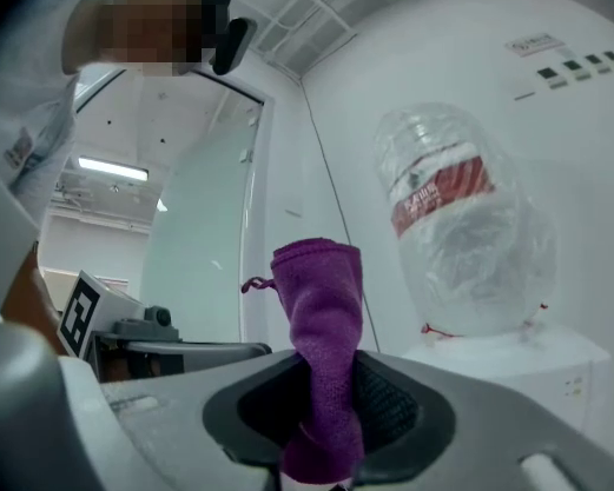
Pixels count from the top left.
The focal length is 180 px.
viewer distance to the spot at (351, 326) ... 91 mm
depth reading for the cloth @ (322, 349) ... 86 mm
sensor-to-spot at (371, 359) distance ... 77 mm
which farther the spot at (421, 214) vs the spot at (212, 333) ... the spot at (212, 333)
measured depth of the spot at (297, 326) ... 97 mm
Distance (the cloth @ (322, 349), the spot at (350, 415)) ... 44 mm
the spot at (350, 415) depth from viewpoint ... 72 mm
estimated depth of the spot at (477, 193) ... 165 mm
